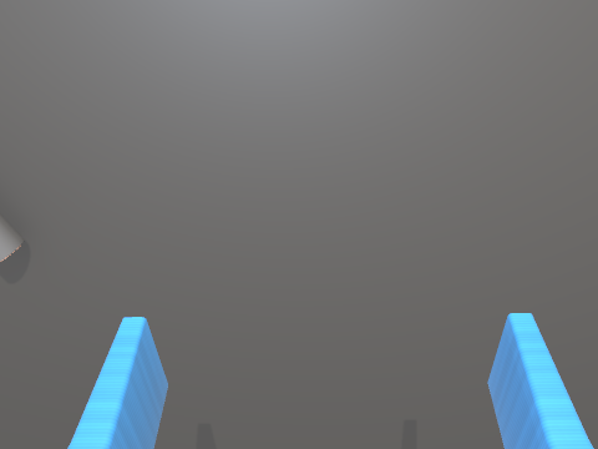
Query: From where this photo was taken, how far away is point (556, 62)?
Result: 166 mm.
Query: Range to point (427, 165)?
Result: 185 mm.
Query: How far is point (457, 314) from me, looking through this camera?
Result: 215 mm.
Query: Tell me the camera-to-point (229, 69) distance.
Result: 175 mm.
